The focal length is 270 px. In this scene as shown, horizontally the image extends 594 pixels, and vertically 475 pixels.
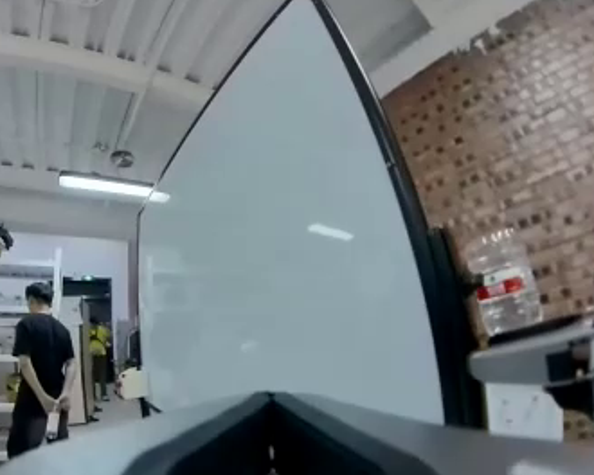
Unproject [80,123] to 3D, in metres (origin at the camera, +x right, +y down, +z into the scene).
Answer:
(-1.428, -0.820, 1.430)

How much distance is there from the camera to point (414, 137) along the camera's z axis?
1.340m

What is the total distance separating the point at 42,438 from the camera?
0.756 m

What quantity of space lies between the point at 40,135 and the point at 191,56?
1.229 m

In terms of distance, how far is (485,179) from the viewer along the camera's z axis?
1090 mm

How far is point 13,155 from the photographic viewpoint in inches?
54.50

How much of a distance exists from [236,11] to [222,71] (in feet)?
1.259

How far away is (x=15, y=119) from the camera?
3.779 feet

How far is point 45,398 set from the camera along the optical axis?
0.825m

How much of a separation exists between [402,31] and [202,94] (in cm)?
125.0

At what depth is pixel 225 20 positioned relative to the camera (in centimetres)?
118.5

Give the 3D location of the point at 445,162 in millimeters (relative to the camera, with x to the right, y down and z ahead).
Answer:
(701, -355, 1223)

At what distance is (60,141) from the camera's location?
4.865 feet

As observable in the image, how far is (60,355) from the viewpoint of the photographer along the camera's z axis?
3.304ft

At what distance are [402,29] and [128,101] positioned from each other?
1708mm

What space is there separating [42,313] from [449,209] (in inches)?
83.57

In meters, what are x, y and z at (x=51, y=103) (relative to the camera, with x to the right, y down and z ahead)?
(-1.474, -0.886, 1.196)
